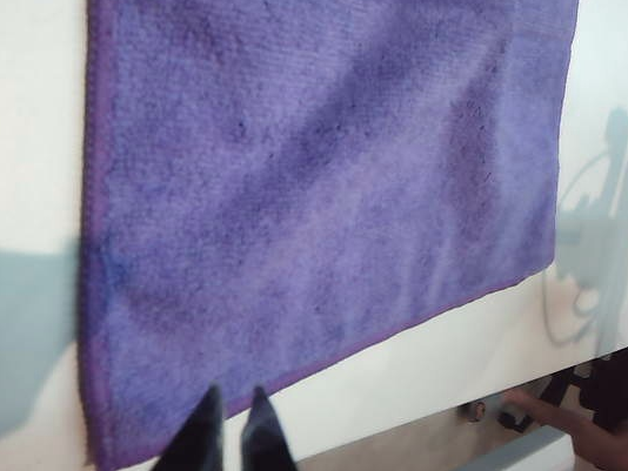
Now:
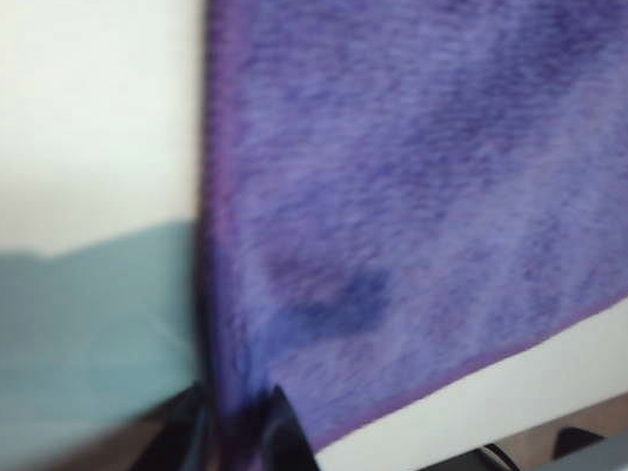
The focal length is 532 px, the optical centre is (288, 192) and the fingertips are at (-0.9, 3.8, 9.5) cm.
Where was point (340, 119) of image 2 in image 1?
[172, 203]
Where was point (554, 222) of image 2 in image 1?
[329, 272]
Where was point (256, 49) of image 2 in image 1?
[115, 163]
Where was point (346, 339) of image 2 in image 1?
[185, 350]
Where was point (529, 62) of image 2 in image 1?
[288, 170]
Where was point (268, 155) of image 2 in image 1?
[125, 223]
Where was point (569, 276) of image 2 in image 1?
[348, 311]
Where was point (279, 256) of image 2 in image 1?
[135, 291]
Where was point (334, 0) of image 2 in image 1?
[161, 137]
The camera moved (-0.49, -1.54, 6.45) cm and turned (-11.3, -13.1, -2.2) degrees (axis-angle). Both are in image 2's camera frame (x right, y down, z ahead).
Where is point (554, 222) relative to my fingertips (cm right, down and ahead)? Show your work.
In image 1: (329, 272)
Lens distortion: small
With the camera's turn undone = (329, 272) rotated by (11.3, 13.1, 2.2) degrees = (454, 171)
Parallax in x = 454 − 554 = -100 px
Pixels from centre = 454 − 288 = 166 px
Depth = (focal length × move right − pixels from centre × move ahead) / parallax = (532 × (-0.49) − 166 × 6.45) / (-100) = (-260.68 − 1070.7) / (-100) = -1331.38 / (-100) = 13.3 cm
Right of the camera = (x − centre x) × depth / focal length = (554 − 288) × 13.3 / 532 = 6.7 cm
Down from the camera = (y − centre y) × depth / focal length = (222 − 192) × 13.3 / 532 = 0.8 cm
From the fingertips = (right, down, depth) − fingertips = (6.7, 0.8, 13.3) − (-0.9, 3.8, 9.5) = (7.6, -3.0, 3.8) cm
Would the fingertips close on that exact spot? no
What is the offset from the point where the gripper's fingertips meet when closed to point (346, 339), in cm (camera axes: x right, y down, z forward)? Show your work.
In image 1: (185, 350)
Lens distortion: small
With the camera's turn undone = (185, 350) rotated by (11.3, 13.1, 2.2) degrees = (306, 237)
Parallax in y = 237 − 339 = -102 px
Pixels from centre = 237 − 192 = 45 px
Depth = (focal length × move down − pixels from centre × move ahead) / parallax = (532 × (-1.54) − 45 × 6.45) / (-102) = (-819.28 − 290.25) / (-102) = -1109.53 / (-102) = 10.9 cm
Right of the camera = (x − centre x) × depth / focal length = (346 − 288) × 10.9 / 532 = 1.2 cm
Down from the camera = (y − centre y) × depth / focal length = (339 − 192) × 10.9 / 532 = 3.0 cm
From the fingertips = (right, down, depth) − fingertips = (1.2, 3.0, 10.9) − (-0.9, 3.8, 9.5) = (2.1, -0.8, 1.4) cm
Would the fingertips close on that exact spot? no
